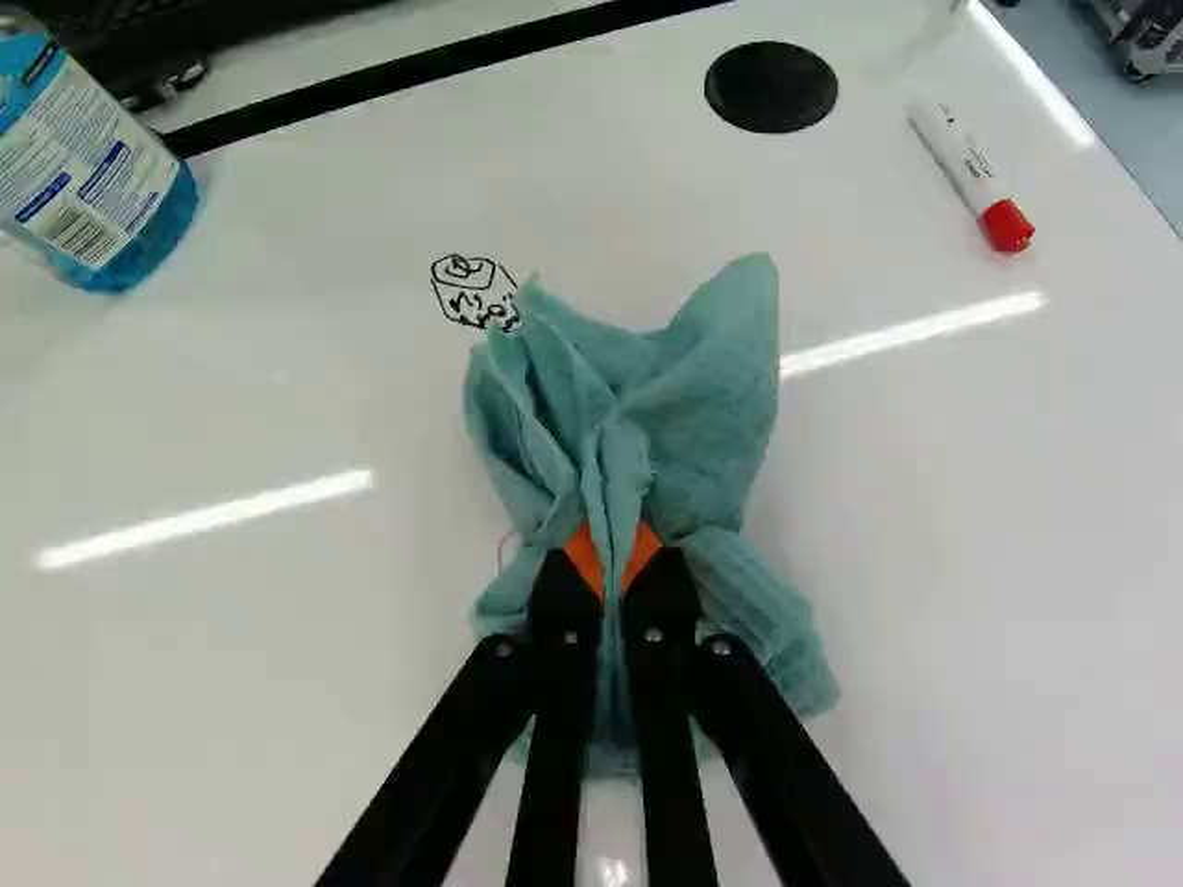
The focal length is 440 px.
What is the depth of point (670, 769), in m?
0.093
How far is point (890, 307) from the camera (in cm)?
24.7
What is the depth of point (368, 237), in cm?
28.6
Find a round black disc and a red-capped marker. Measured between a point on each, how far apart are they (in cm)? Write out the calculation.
Round black disc: pixel (771, 87), depth ≈ 29.6 cm
Red-capped marker: pixel (975, 180), depth ≈ 25.1 cm
Difference in the image plane ≈ 13.8 cm
Depth difference = 29.6 − 25.1 = 4.5 cm
Total distance = √(difference in the image plane² + depth difference²) = √(13.8² + 4.5²) = 14.5 cm
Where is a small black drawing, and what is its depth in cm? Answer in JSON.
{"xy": [475, 289], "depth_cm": 26.9}
